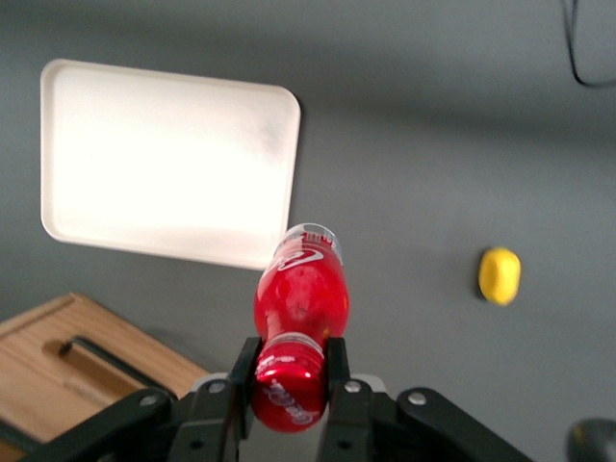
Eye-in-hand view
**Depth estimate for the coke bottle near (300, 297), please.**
Roughly 0.172m.

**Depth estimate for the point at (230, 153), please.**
Roughly 0.555m.

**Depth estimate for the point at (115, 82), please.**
Roughly 0.543m.

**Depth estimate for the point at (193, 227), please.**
Roughly 0.576m.

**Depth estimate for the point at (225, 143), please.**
Roughly 0.553m.

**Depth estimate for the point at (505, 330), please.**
Roughly 0.587m.

